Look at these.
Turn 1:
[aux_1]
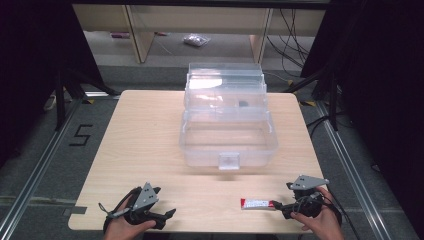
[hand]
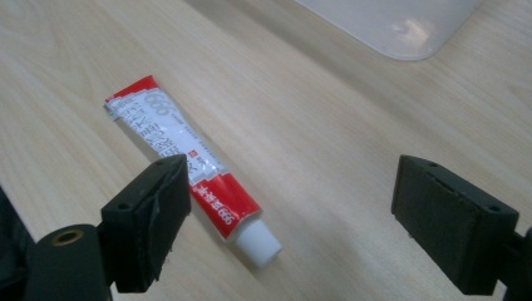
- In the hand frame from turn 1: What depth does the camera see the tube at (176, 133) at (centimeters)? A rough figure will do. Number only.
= 14
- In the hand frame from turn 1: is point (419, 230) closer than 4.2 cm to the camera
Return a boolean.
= false
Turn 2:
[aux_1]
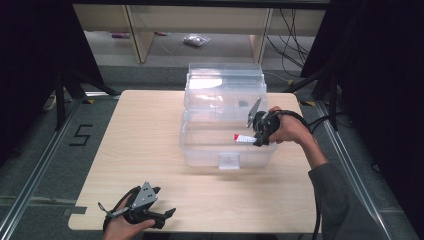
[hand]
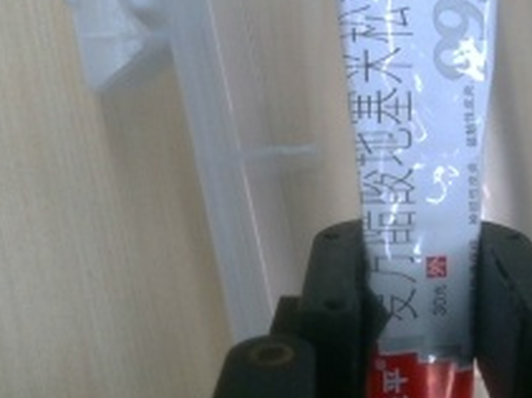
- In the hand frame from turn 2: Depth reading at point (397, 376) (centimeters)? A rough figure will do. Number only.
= 8
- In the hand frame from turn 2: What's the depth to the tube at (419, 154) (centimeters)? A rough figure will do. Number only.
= 8
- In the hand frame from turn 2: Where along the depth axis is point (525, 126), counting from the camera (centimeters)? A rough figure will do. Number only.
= 20
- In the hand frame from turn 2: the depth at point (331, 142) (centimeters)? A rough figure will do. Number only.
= 20
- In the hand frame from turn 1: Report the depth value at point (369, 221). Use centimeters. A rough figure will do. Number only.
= 14
